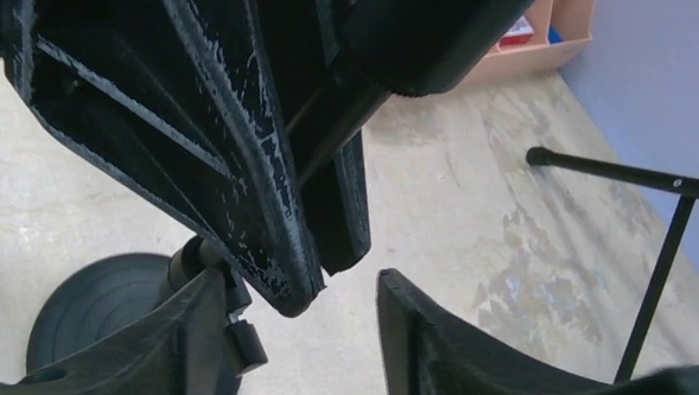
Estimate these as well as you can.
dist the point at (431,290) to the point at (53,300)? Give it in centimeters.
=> Somewhere around 24.9 centimeters.
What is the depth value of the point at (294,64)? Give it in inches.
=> The depth is 4.4 inches.
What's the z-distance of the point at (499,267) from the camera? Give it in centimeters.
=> Roughly 42.2 centimeters from the viewpoint.
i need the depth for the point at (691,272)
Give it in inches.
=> It's about 21.0 inches away.
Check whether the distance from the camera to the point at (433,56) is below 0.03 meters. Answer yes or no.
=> No
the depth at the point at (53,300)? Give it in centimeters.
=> Somewhere near 25.7 centimeters.
